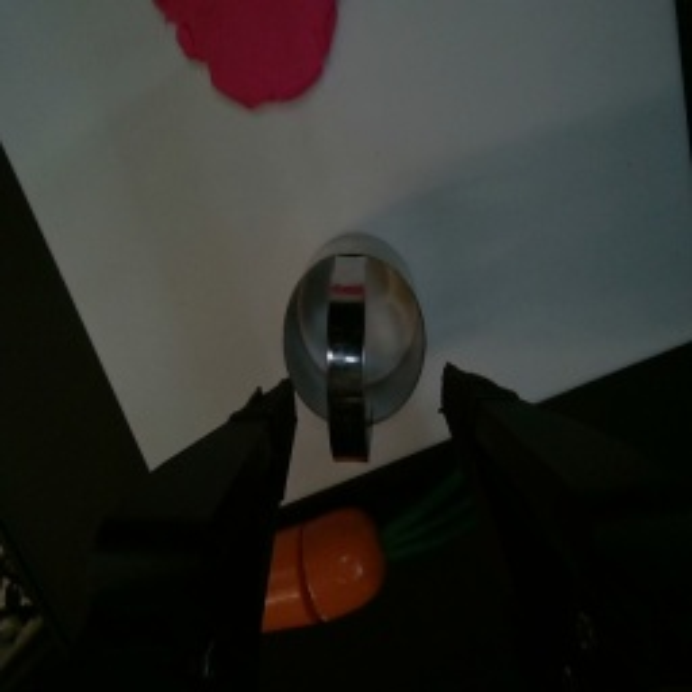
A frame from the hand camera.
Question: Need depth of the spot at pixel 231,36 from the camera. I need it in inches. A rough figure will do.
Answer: 7 inches

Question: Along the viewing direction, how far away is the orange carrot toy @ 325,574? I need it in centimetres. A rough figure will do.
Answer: 20 centimetres

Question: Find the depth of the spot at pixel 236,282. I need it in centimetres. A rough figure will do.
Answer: 19 centimetres

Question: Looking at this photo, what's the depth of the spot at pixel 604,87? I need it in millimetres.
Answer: 164 millimetres

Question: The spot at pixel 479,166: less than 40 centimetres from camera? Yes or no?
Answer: yes

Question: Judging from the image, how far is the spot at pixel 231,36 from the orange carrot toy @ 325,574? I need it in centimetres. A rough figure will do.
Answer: 18 centimetres

